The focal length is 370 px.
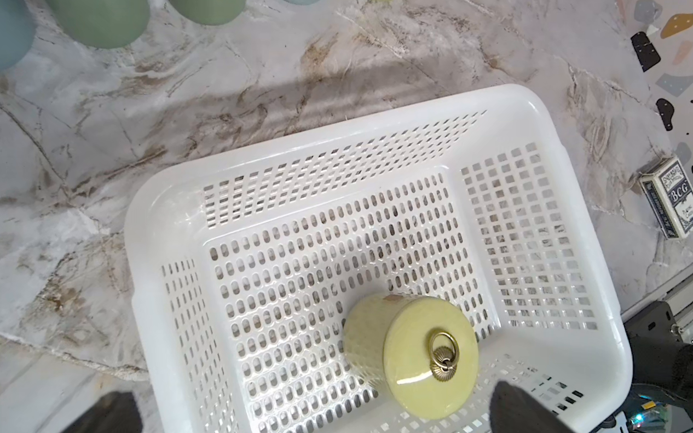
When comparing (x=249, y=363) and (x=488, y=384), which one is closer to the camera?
(x=249, y=363)

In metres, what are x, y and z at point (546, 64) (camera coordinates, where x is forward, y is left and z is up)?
(0.500, -0.259, 0.187)

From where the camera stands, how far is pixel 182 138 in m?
0.312

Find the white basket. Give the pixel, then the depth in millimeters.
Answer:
(161,227), 214 millimeters

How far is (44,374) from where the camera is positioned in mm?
257

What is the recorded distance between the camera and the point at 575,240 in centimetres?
33.9

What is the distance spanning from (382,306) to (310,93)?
0.204 m

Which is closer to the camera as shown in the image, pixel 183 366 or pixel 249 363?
pixel 183 366

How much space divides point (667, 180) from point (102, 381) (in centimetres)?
68.4

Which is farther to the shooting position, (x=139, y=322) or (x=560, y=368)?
(x=560, y=368)

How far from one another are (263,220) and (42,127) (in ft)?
0.619

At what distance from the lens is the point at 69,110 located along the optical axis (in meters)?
0.279

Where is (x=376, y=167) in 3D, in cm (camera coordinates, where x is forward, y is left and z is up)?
(34.1, -2.6, 4.3)

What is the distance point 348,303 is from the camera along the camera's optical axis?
352 mm

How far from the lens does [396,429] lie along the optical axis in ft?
1.077

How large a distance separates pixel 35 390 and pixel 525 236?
42.5cm

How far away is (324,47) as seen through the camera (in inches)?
14.85

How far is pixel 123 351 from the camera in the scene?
0.278 meters
